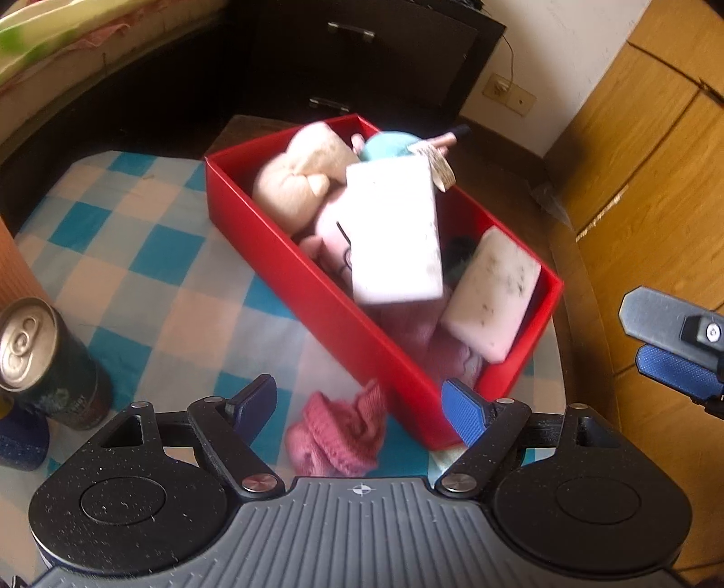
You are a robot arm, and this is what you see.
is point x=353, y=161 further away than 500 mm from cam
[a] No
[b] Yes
[a] No
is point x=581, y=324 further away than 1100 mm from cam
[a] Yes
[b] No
[b] No
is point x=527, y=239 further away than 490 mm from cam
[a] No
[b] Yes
[b] Yes
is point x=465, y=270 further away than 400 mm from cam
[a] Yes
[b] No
[b] No
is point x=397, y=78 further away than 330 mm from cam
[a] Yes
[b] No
[a] Yes
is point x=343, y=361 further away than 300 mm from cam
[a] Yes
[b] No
[b] No
